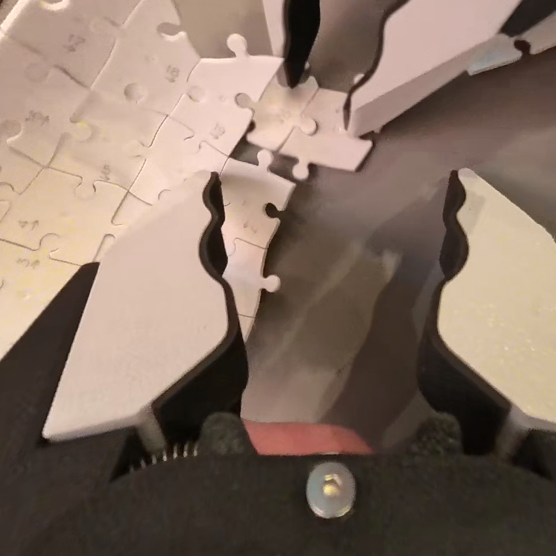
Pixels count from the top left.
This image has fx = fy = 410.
Would you say the surface at (193, 103) lies more than 20 cm from where the camera is? Yes or no? No.
i need the depth for the surface at (482, 211)
Roughly is fine. I'd say 10 cm.
What's the straight distance from the surface at (58, 95) over to the surface at (193, 103)? Roughly is fine. roughly 4 cm
Which lies at a shorter distance from the camera: the surface at (181, 428) or the surface at (99, 58)? That's the surface at (181, 428).
